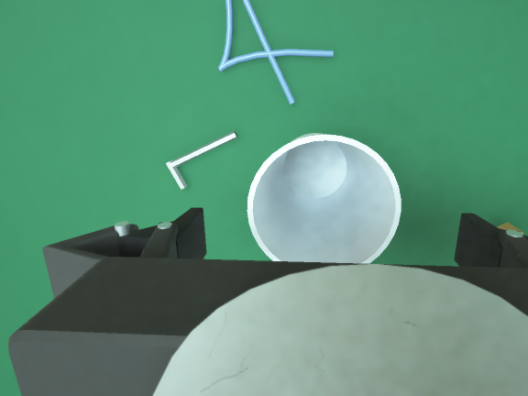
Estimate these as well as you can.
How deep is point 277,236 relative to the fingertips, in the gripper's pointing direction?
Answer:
5.8 centimeters or so.
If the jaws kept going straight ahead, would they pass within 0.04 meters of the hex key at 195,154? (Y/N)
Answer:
N
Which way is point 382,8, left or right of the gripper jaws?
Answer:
Confirmed: right.
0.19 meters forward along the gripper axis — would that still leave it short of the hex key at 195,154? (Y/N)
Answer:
N
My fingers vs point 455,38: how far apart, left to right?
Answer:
10.1 centimeters right to line up with point 455,38.
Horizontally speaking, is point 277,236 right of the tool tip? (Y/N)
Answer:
N
